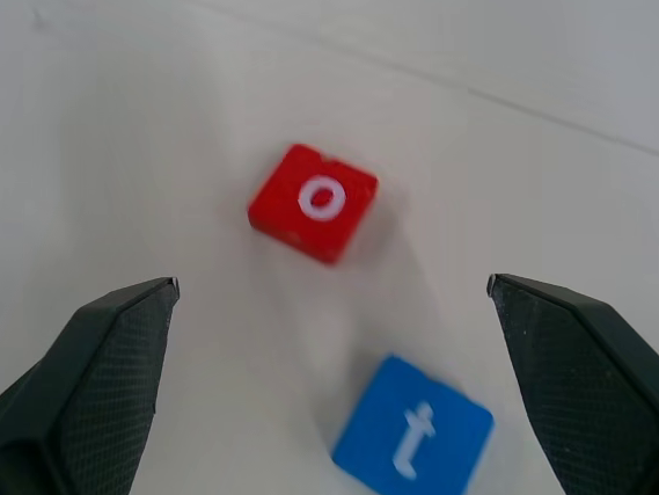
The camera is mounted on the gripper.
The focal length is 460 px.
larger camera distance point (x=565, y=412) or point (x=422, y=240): point (x=422, y=240)
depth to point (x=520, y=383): 9.0 centimetres
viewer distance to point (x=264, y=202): 16.0 centimetres
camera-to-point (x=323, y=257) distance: 15.8 centimetres
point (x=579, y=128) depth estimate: 19.2 centimetres
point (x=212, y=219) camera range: 17.3 centimetres
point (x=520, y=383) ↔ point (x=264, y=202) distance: 10.1 centimetres
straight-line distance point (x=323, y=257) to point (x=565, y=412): 9.6 centimetres
